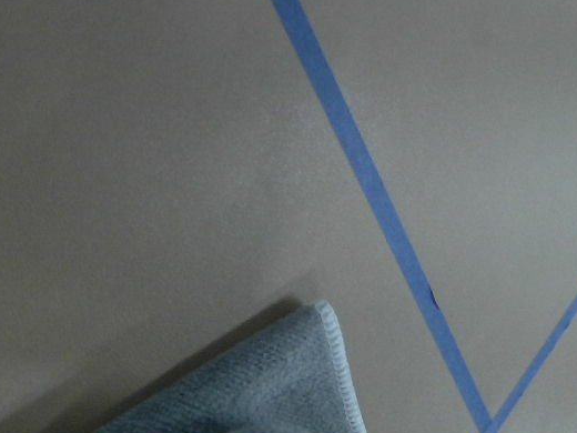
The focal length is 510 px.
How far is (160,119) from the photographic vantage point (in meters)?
0.150

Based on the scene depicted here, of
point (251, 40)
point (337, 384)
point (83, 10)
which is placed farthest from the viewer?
point (337, 384)

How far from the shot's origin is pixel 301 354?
7.26 inches

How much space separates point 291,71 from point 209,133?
1.47 inches

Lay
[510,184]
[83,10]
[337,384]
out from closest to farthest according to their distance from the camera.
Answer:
[83,10]
[337,384]
[510,184]

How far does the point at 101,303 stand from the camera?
0.148 metres

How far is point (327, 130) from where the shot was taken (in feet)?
0.609

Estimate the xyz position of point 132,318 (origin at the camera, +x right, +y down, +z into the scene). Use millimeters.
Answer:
(-47, 31, 154)

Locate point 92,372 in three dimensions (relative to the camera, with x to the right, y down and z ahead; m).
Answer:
(-0.057, 0.045, 0.150)

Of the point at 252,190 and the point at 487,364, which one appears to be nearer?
the point at 252,190

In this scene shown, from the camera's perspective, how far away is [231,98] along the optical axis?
6.39 inches

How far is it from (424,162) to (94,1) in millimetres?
140

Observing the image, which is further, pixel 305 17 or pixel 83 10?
pixel 305 17

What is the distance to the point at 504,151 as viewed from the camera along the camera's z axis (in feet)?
0.808

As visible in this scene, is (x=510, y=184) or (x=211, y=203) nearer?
(x=211, y=203)

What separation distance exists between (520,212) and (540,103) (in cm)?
5.5

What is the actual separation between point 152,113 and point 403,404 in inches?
6.48

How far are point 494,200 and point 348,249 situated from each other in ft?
0.297

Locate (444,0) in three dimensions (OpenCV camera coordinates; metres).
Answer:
(0.064, -0.088, 0.210)

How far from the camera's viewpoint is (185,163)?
15.7cm

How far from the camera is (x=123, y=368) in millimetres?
155

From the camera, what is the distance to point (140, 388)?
0.521 feet

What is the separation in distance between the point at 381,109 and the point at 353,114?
0.014 metres
